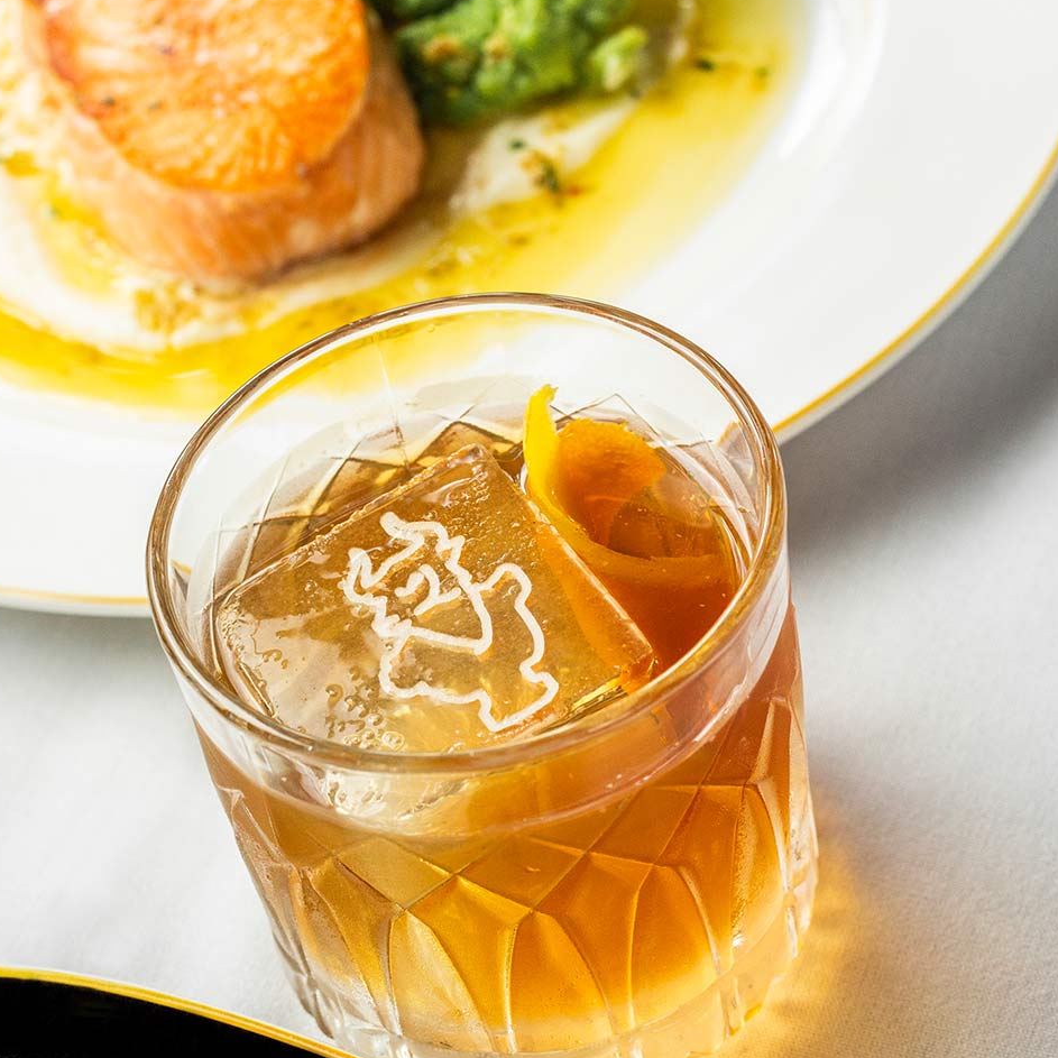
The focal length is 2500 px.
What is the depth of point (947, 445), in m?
0.404
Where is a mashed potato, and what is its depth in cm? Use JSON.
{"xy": [77, 256], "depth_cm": 51.1}
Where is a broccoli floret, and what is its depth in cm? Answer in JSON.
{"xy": [523, 42], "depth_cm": 49.9}
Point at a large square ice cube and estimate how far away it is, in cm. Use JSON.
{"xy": [430, 619], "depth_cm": 31.5}
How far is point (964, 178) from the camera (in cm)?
42.2
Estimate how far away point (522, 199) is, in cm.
49.6
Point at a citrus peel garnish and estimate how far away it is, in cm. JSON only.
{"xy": [604, 511], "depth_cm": 32.8}
